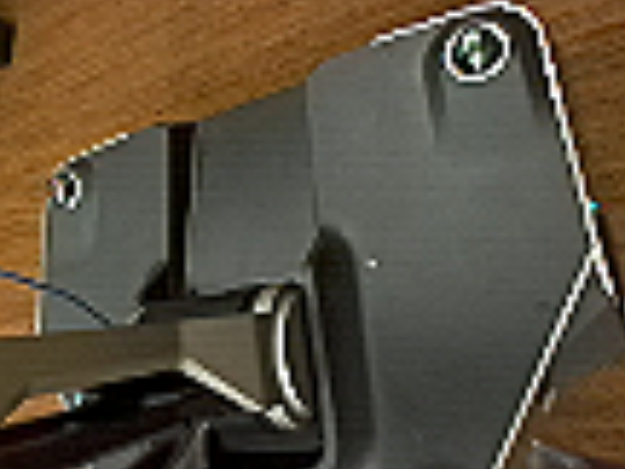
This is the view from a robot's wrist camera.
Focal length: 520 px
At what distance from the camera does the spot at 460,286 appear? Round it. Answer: It's 45 centimetres away.
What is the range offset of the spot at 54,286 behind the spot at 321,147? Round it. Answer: It's 14 centimetres farther away.
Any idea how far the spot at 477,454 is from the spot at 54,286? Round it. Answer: Best guess: 54 centimetres.
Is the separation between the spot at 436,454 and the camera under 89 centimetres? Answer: Yep.
